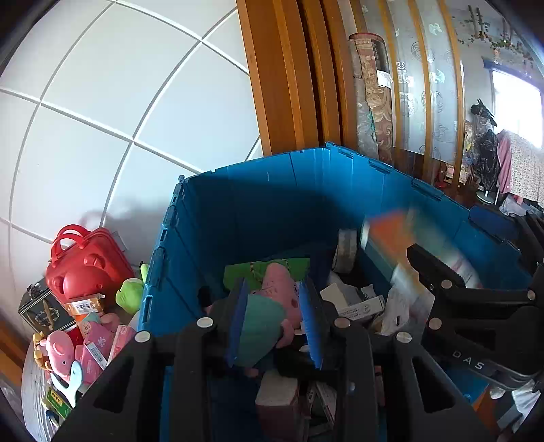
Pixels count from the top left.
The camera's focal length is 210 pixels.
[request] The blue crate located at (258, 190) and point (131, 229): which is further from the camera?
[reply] point (131, 229)
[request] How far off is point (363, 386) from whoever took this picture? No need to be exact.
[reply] 4 centimeters
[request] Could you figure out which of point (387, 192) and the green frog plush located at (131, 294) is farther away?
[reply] the green frog plush located at (131, 294)
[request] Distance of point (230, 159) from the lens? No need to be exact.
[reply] 72 centimeters
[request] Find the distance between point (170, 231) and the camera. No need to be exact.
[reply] 25 centimeters
